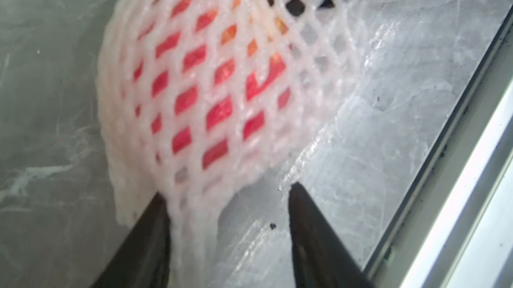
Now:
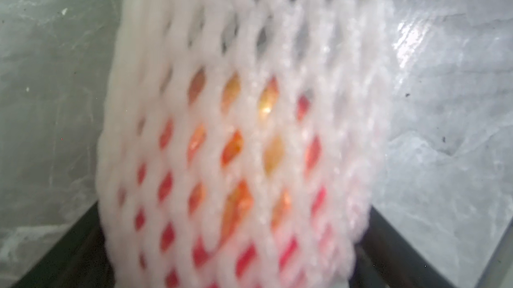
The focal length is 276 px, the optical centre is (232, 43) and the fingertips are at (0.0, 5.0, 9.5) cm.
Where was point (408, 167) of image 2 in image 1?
[350, 120]
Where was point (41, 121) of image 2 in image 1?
[50, 78]
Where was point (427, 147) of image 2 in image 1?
[365, 104]
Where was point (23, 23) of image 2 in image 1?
out of view
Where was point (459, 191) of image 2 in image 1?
[388, 139]
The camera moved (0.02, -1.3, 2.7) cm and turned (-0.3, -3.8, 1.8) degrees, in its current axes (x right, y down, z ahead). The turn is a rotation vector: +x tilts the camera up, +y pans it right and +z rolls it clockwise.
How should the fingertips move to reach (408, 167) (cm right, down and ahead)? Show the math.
Match in image 1: (350, 120)
Lens distortion: small
With the camera's turn undone = (350, 120) rotated by (0.3, 3.8, -1.8) degrees = (375, 117)
Disparity in y = 117 - 167 = -50 px
Pixels from centre = 117 - 43 = 74 px
Depth = (focal length * move down - pixels from centre * move ahead) / disparity = (276 * (-1.3) - 74 * 2.7) / (-50) = (-358.8 - 199.8) / (-50) = -558.6 / (-50) = 11.2 cm
Right of the camera ≈ 7.2 cm
Down from the camera ≈ 4.8 cm
Offset = (right, down, depth) - fingertips = (7.2, 4.8, 11.2) - (0.0, 5.0, 9.5) = (7.2, -0.2, 1.7) cm
Between the fingers? no
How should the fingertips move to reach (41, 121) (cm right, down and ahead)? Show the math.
Match in image 1: (50, 78)
Lens distortion: small
With the camera's turn undone = (50, 78) rotated by (0.3, 3.8, -1.8) degrees = (76, 80)
Disparity in y = 80 - 121 = -41 px
Pixels from centre = 80 - 43 = 37 px
Depth = (focal length * move down - pixels from centre * move ahead) / disparity = (276 * (-1.3) - 37 * 2.7) / (-41) = (-358.8 - 99.9) / (-41) = -458.7 / (-41) = 11.2 cm
Right of the camera ≈ -7.7 cm
Down from the camera ≈ 3.0 cm
Offset = (right, down, depth) - fingertips = (-7.7, 3.0, 11.2) - (0.0, 5.0, 9.5) = (-7.7, -2.0, 1.7) cm
Between the fingers? no
